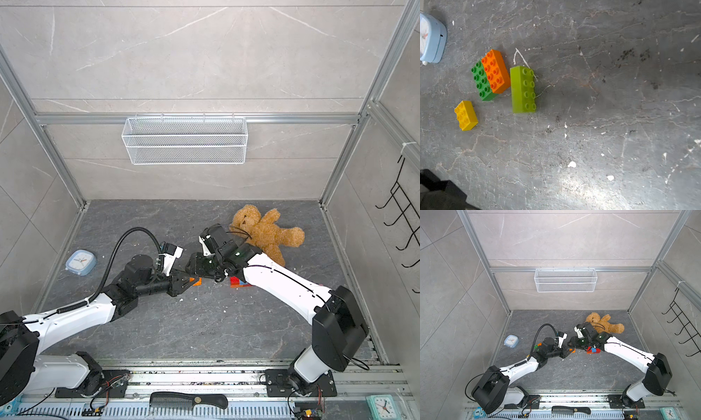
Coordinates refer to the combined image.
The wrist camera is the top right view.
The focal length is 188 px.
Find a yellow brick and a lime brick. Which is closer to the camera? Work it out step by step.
Yellow brick: at (466, 115), depth ≈ 36.0 cm
Lime brick: at (523, 90), depth ≈ 27.1 cm
Comparison: 27.1 < 36.0
Answer: lime brick
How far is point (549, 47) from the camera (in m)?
0.275
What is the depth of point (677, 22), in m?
0.190
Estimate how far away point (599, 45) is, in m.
0.234
